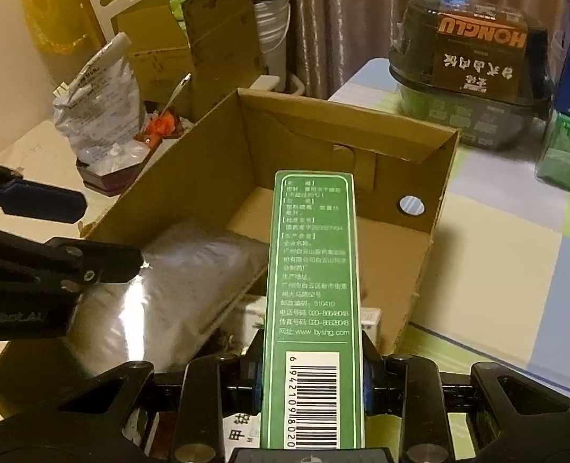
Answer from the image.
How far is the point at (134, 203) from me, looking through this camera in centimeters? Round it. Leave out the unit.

29

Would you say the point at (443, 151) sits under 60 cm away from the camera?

yes

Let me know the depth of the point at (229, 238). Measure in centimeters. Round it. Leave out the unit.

34

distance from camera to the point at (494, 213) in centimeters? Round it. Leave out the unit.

39

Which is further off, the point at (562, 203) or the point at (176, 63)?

point at (176, 63)

